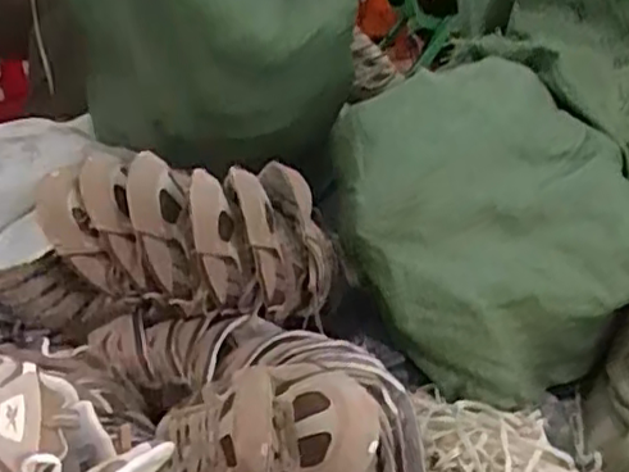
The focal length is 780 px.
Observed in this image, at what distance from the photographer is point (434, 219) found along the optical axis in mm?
1017

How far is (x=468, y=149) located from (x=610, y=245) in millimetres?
233

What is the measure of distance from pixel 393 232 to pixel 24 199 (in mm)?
578

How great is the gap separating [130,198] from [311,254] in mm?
231

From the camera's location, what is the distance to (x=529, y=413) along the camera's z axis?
3.077ft

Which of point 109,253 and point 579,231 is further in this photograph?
point 579,231

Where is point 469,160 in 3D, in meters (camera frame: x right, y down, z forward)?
(0.209, -0.101, 1.040)

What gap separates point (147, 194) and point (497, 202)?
45.3cm

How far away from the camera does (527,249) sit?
3.281 feet

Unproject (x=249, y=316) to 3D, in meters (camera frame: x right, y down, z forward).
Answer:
(-0.082, 0.101, 0.984)

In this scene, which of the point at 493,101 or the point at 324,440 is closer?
the point at 324,440

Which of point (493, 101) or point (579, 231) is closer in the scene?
point (579, 231)

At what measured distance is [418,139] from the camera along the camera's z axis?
1029 millimetres

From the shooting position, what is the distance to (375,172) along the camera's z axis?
101.7 centimetres

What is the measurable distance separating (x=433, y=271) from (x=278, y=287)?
0.670 feet

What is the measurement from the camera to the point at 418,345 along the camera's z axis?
3.393 ft

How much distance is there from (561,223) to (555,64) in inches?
14.43

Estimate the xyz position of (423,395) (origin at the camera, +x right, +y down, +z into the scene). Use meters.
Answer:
(0.144, 0.212, 1.023)

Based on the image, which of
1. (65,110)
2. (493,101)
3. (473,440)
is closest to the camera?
(473,440)

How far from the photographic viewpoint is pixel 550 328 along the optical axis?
3.319 ft

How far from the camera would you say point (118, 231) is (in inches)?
35.66

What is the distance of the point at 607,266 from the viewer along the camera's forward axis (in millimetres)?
1026

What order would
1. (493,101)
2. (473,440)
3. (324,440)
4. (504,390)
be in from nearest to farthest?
(324,440)
(473,440)
(504,390)
(493,101)
